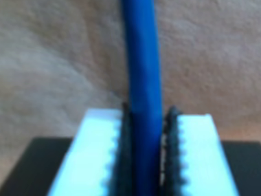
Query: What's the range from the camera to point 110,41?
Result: 10.3cm
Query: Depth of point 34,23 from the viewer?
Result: 10.1cm
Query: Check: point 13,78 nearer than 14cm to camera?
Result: yes
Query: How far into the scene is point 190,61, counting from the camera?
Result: 10.2cm
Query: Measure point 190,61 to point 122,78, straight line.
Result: 1.7cm
